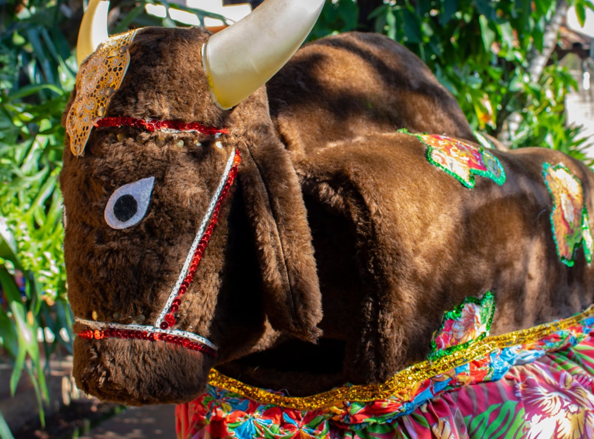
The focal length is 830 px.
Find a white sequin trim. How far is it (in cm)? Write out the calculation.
Location: (197, 238)
Edges: (158, 325), (234, 151)
Size in the image = sqrt((234 - 158)^2 + (325 - 151)^2) = 190 px
Real size ≈ 22.0 cm
Depth = focal length * real size / size in the image = 830 * 22.0 / 190 = 96.1 cm
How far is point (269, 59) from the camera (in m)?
0.914
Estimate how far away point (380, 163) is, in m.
1.062
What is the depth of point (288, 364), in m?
1.178
